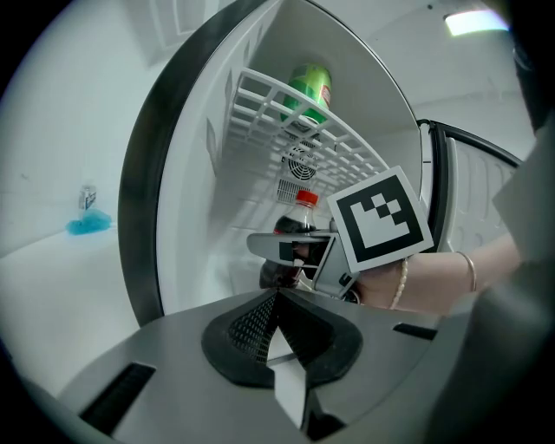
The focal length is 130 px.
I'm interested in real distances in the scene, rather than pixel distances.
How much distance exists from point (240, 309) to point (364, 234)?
0.10 metres

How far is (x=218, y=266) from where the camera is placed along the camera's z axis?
259 mm

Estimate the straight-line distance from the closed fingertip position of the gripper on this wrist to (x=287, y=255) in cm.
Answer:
2.8

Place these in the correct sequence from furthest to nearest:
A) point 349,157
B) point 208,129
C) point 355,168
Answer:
point 349,157
point 355,168
point 208,129

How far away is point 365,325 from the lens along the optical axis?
4.9cm

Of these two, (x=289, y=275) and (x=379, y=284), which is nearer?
(x=379, y=284)

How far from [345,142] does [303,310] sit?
0.43 meters

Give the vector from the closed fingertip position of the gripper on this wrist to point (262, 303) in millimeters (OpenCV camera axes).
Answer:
(-19, 3, -27)

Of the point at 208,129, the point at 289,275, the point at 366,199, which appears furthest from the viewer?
the point at 289,275

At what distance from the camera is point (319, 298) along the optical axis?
0.289ft

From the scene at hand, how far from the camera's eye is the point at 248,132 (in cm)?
17.7

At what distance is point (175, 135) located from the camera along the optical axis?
39mm

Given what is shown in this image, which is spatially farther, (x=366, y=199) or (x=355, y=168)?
(x=355, y=168)

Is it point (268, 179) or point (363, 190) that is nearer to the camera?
point (363, 190)

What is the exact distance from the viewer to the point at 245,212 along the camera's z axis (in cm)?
26.5

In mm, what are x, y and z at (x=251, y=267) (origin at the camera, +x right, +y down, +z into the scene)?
(-60, 105, 294)

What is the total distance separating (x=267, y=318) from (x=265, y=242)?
80 millimetres

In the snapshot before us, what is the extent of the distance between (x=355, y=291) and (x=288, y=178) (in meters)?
0.26

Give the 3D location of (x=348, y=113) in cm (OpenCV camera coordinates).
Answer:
(16.3, -25.4, 22.7)

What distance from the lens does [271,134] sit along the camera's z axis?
0.566 ft

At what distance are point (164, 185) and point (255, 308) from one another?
84 millimetres

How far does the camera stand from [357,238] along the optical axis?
0.282ft

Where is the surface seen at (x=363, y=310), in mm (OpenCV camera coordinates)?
(54, 55, 64)

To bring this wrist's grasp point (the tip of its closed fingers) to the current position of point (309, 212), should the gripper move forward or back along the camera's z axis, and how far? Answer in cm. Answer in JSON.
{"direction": "forward", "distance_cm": 5.9}

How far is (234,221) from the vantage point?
0.848 feet

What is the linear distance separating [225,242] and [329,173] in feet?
0.94

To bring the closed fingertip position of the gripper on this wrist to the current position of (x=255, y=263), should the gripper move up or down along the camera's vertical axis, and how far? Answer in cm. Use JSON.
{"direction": "down", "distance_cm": 4.1}
